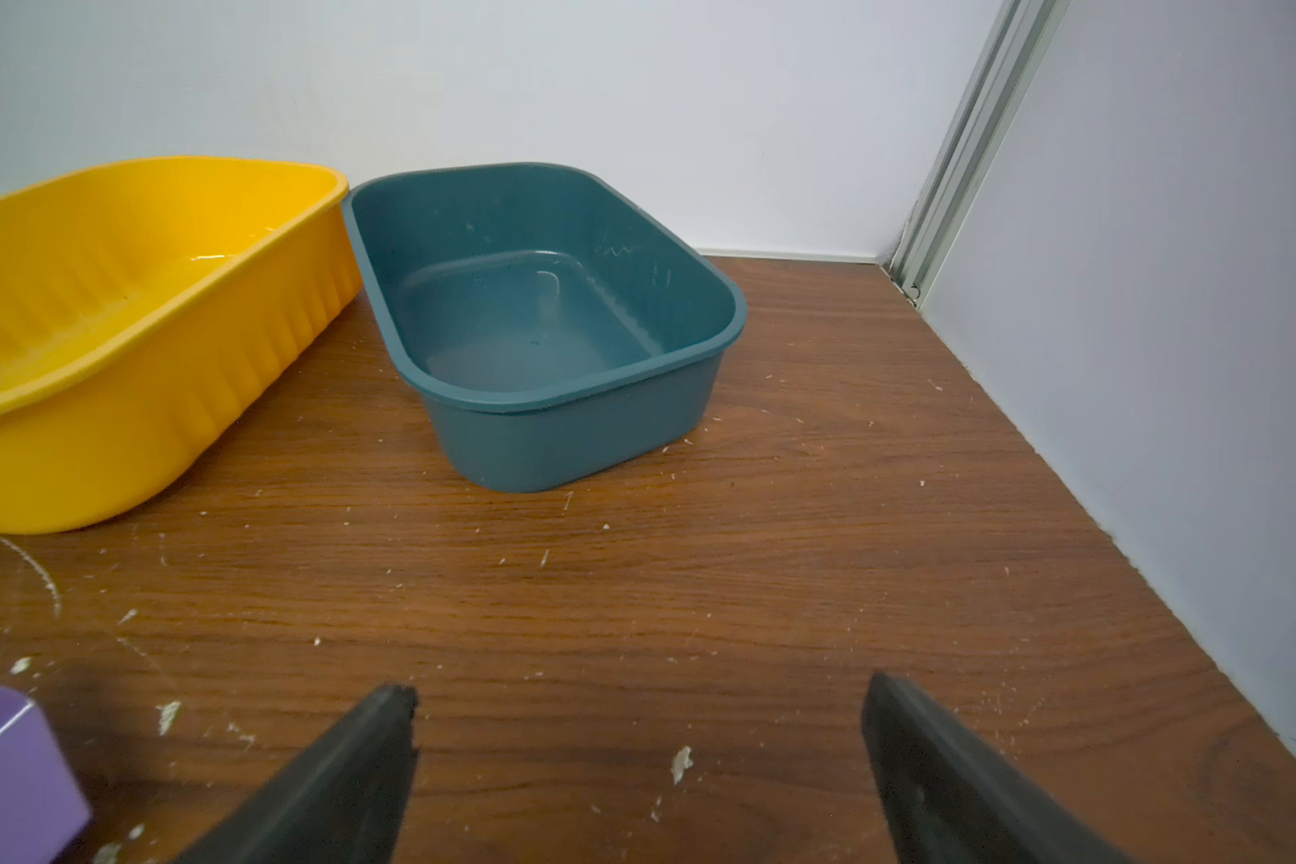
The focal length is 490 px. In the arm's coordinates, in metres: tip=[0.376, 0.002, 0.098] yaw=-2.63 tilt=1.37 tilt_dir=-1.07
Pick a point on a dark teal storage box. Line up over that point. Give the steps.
Dark teal storage box: at (559, 322)
Going straight down, the gripper lands at: (610, 840)
Error right in the image ~ -0.042 m
Error up in the image ~ 0.262 m
Image right, in the arm's axes = (cos(yaw), sin(yaw)) = (cos(-2.63), sin(-2.63)) = (-0.872, -0.490)
Image up, in the arm's axes = (-sin(yaw), cos(yaw)) = (0.490, -0.872)
Move = error right * image right + error up * image up = -0.042 * (-0.872, -0.490) + 0.262 * (0.490, -0.872) = (0.165, -0.208) m
New position = tip + move = (0.376, 0.002) + (0.165, -0.208) = (0.541, -0.206) m
Length of the move = sqrt(0.165**2 + (-0.208)**2) = 0.265 m
Lined up before the move (within 0.02 m)? 0.265 >= 0.02, so no
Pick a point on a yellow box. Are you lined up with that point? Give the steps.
Yellow box: at (122, 295)
Going straight down, the gripper lands at: (610, 840)
Error right in the image ~ -0.323 m
Error up in the image ~ 0.250 m
Image right, in the arm's axes = (cos(yaw), sin(yaw)) = (cos(-2.63), sin(-2.63)) = (-0.872, -0.490)
Image up, in the arm's axes = (-sin(yaw), cos(yaw)) = (0.490, -0.872)
Move = error right * image right + error up * image up = -0.323 * (-0.872, -0.490) + 0.250 * (0.490, -0.872) = (0.404, -0.060) m
New position = tip + move = (0.376, 0.002) + (0.404, -0.060) = (0.780, -0.058) m
Length of the move = sqrt(0.404**2 + (-0.060)**2) = 0.408 m
Lined up (within 0.02 m)? 0.408 >= 0.02, so no
